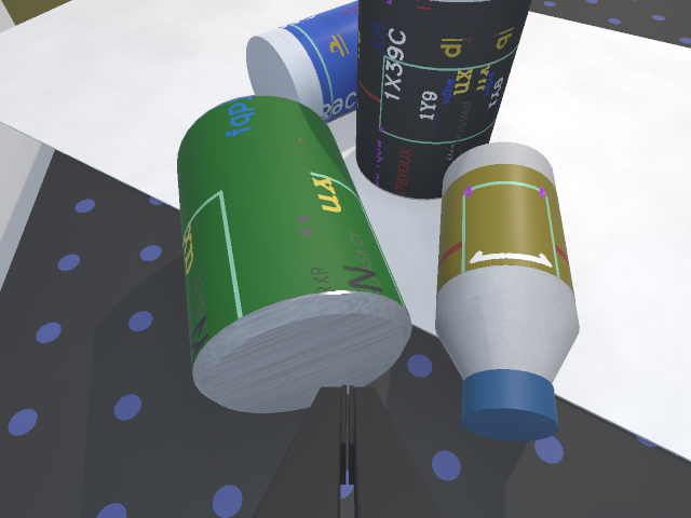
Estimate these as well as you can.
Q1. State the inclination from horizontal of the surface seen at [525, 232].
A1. Roughly 4 degrees

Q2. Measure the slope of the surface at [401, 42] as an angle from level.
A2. Roughly 90 degrees

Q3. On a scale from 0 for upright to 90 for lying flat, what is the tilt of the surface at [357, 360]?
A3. Roughly 0 degrees

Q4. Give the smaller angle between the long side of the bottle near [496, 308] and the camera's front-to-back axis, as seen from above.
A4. Roughly 10 degrees

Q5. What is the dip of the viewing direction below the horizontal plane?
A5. Roughly 52 degrees

